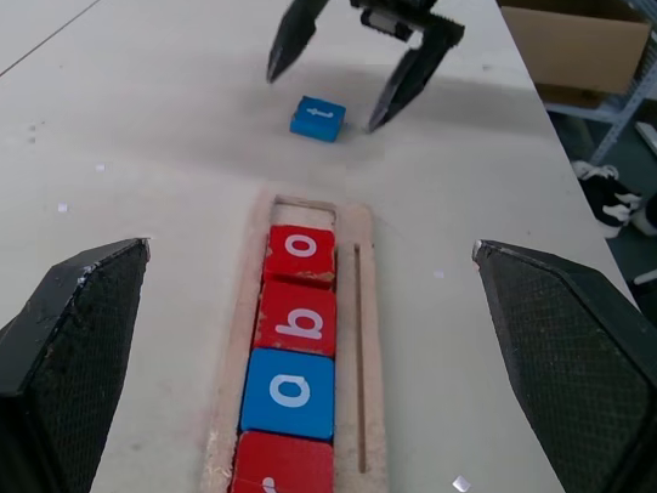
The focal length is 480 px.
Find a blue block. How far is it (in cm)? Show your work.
Location: (288, 392)
Endpoints: (245, 388), (333, 398)
Apparent size = sqrt((333 - 245)^2 + (398 - 388)^2) = 89 px
True size ≈ 3.1 cm
Distance from the camera = focal length * true size / apparent size = 480 * 3.1 / 89 = 16.7 cm
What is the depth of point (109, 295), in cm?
8.1
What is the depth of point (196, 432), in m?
0.163
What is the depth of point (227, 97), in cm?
32.5
